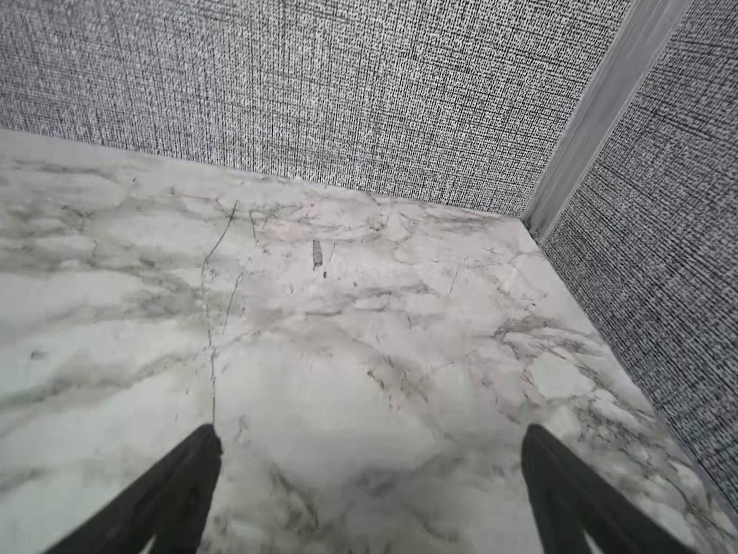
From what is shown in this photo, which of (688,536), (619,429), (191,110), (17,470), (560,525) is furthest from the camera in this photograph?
(191,110)

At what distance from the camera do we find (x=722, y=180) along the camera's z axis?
0.278 metres

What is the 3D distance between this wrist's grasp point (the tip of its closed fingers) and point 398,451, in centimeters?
11.3

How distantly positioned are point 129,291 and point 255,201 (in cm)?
16.0

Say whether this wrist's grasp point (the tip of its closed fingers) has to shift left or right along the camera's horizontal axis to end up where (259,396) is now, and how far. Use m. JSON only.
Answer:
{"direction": "left", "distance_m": 0.070}

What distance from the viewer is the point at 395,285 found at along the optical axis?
11.94 inches

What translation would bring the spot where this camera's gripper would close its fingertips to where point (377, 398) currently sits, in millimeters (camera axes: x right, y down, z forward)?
(6, 31, 121)

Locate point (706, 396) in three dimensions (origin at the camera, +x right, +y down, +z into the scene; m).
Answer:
(0.304, 0.100, 0.279)

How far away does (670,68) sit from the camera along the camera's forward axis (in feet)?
1.079

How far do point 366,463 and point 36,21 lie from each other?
0.562m

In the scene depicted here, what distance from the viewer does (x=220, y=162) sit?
1.455 ft

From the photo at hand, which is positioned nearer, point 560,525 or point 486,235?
point 560,525

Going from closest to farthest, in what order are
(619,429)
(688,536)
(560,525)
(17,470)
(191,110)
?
(560,525) < (17,470) < (688,536) < (619,429) < (191,110)

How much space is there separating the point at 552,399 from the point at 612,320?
203 mm

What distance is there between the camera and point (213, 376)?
0.677ft

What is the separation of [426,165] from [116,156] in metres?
0.403

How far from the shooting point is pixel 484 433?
0.213 metres

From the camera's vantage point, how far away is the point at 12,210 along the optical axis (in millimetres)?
279

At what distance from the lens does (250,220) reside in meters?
0.334

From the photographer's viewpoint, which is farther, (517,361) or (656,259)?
(656,259)

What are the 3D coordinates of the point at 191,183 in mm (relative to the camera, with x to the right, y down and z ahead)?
(-210, -104, 366)

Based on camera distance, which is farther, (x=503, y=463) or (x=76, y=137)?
(x=76, y=137)

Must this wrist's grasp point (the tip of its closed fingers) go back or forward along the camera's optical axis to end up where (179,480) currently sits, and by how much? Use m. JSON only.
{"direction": "back", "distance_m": 0.020}

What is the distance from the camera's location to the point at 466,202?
493mm

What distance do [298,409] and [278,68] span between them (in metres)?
0.379

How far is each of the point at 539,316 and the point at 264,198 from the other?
32.8cm

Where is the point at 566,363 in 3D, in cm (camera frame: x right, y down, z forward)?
(17.4, 7.0, 27.3)
